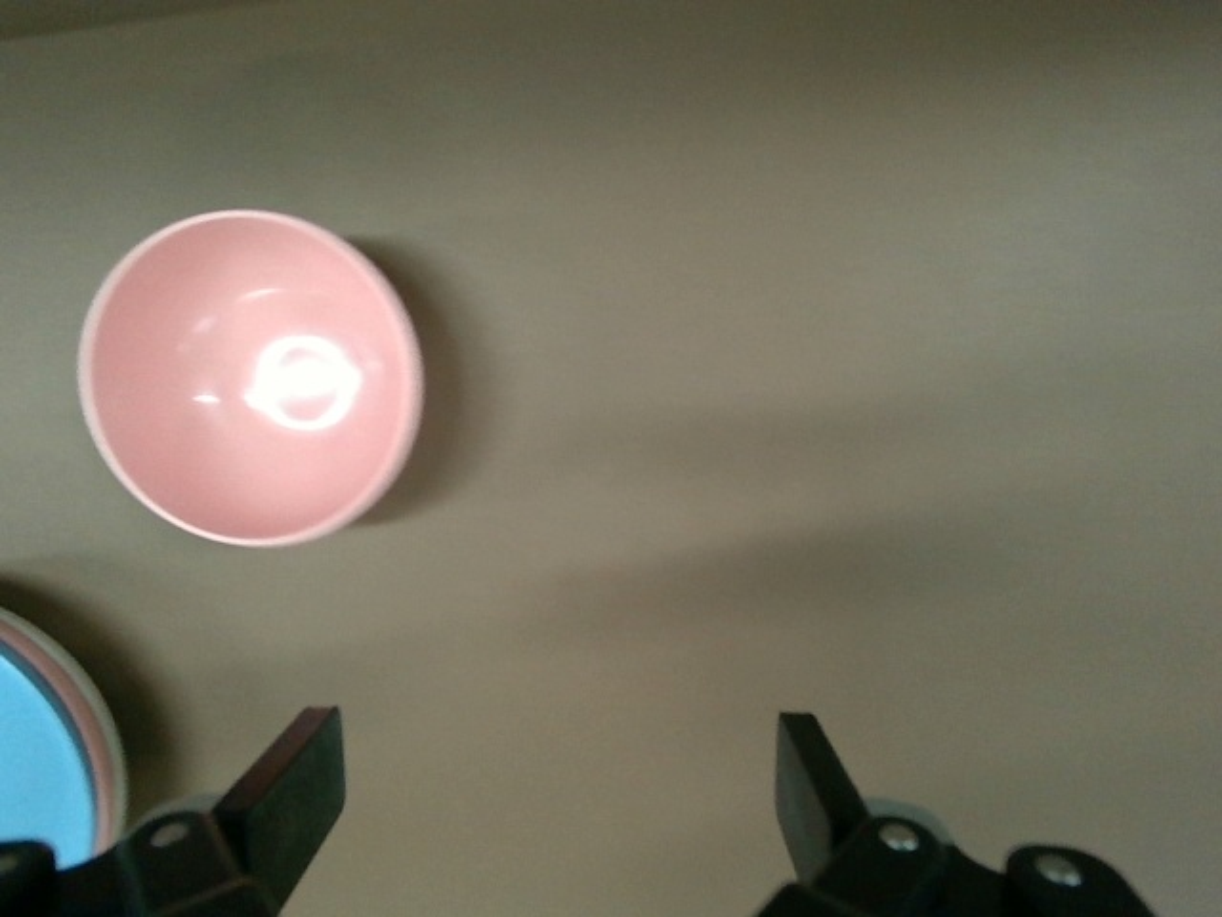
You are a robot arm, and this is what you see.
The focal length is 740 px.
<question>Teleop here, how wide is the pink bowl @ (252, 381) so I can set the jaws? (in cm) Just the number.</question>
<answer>13.9</answer>
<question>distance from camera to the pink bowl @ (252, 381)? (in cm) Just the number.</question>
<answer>33.6</answer>
